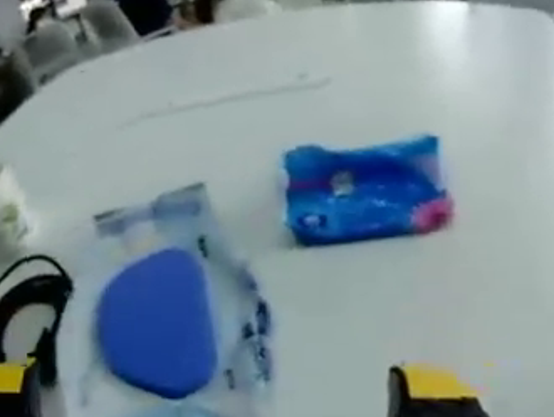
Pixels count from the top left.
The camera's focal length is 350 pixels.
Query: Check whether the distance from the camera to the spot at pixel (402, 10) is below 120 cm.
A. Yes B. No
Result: A
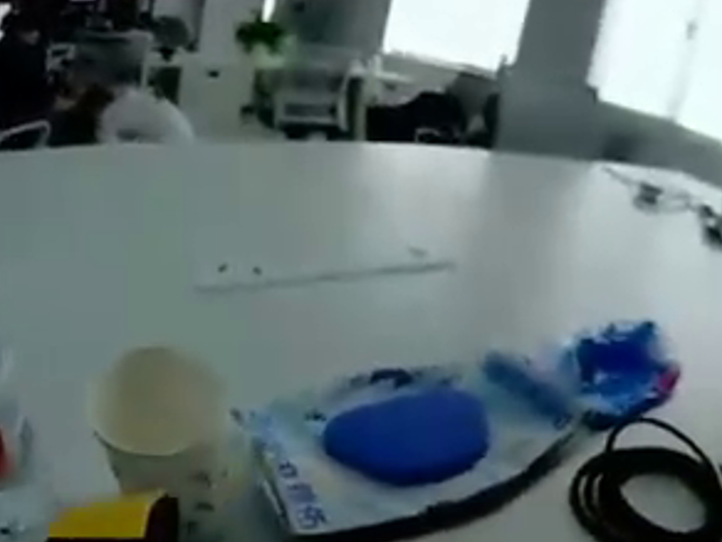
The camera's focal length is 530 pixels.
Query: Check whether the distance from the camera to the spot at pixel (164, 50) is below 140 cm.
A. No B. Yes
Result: A
